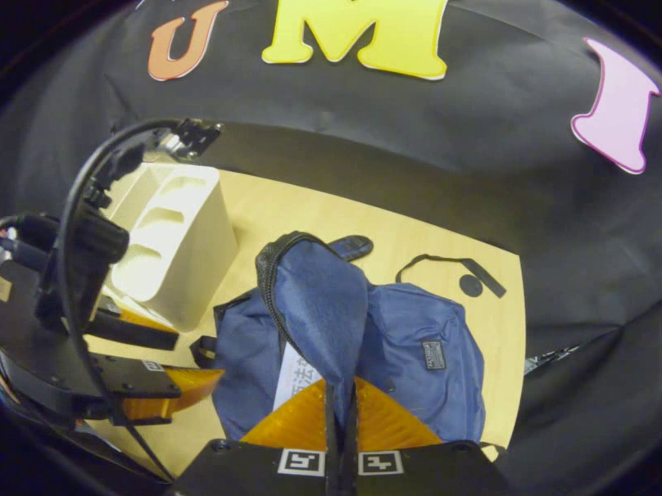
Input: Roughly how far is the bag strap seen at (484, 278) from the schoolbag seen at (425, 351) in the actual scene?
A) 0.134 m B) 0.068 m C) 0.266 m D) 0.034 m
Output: C
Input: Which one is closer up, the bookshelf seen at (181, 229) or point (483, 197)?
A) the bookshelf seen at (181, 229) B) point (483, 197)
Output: A
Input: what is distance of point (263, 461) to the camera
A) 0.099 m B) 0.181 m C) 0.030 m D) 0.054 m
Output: D
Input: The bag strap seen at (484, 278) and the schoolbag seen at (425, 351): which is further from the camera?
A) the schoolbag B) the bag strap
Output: B
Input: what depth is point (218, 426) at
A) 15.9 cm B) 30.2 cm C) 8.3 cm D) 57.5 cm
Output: B
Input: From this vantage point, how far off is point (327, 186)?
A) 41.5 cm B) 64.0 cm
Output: B
